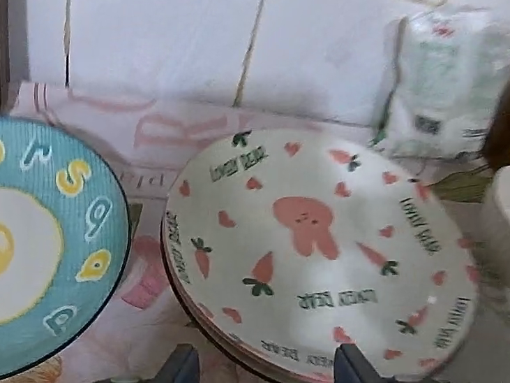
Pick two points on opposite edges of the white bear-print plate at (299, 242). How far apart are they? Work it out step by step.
True size ≈ 19.6 cm
Edge pixels: (177, 179), (462, 340)
Size in the image = √((462 - 177)² + (340 - 179)²) = 327 px
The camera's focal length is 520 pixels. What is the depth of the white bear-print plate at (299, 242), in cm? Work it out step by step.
Distance from the camera = focal length · true size / size in the image = 520 · 19.6 / 327 = 31.2 cm
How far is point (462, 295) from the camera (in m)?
0.309
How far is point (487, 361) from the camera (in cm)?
32.6
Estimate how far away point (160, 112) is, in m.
0.419
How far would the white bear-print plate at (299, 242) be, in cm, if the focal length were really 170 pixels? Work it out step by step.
Distance from the camera = focal length · true size / size in the image = 170 · 19.6 / 327 = 10.2 cm
